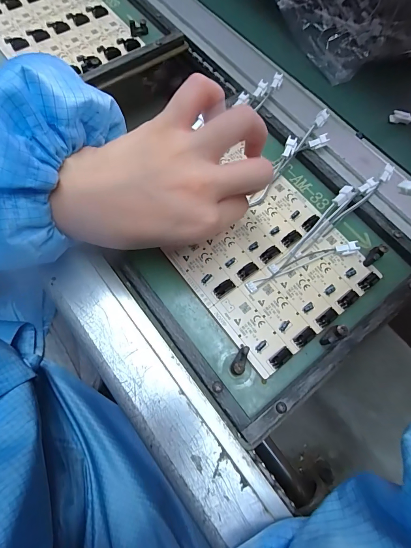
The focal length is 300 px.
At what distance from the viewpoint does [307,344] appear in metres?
0.23

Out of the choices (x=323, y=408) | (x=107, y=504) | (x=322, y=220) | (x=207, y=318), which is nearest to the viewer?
(x=207, y=318)

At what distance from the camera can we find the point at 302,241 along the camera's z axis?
24.7 centimetres

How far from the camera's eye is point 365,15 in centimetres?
32.8

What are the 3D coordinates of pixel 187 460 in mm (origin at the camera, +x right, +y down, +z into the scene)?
(-11, 116, 188)

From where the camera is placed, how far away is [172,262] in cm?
24.2

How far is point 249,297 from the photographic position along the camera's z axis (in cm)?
23.5

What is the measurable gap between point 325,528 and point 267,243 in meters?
0.18

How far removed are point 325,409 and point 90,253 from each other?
27.0 centimetres

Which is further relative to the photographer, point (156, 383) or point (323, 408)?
point (323, 408)

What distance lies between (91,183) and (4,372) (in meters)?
0.20

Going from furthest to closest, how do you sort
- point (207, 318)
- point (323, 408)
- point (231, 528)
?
1. point (323, 408)
2. point (207, 318)
3. point (231, 528)

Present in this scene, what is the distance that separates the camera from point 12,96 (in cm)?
13.5

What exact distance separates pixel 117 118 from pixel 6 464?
25.2 cm

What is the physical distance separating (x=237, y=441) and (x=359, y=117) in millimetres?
319

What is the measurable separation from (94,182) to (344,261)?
19.8cm

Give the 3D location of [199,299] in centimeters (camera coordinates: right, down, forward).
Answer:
(-0.5, 2.0, 23.4)

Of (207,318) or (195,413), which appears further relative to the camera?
(207,318)

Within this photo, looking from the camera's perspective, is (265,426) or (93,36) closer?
(265,426)

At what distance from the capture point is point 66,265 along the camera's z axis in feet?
0.75

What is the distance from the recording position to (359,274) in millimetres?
243

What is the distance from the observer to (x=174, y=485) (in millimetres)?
183

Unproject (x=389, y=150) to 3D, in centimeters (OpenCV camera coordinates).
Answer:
(18.3, -12.3, 29.8)
